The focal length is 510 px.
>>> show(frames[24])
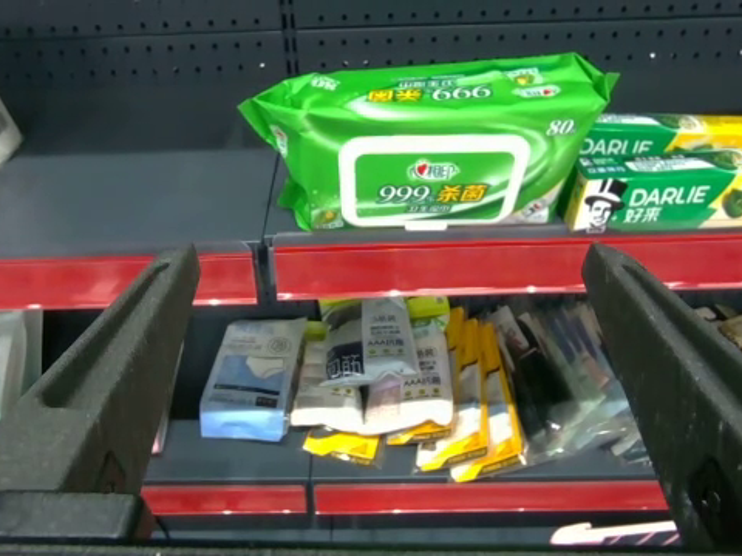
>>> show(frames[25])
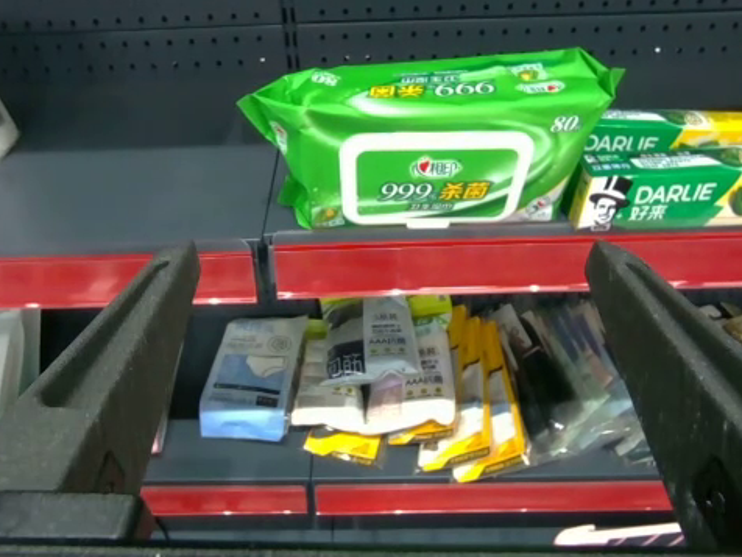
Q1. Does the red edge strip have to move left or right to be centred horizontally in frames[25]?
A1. right

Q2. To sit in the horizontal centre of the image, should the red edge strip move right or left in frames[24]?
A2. left

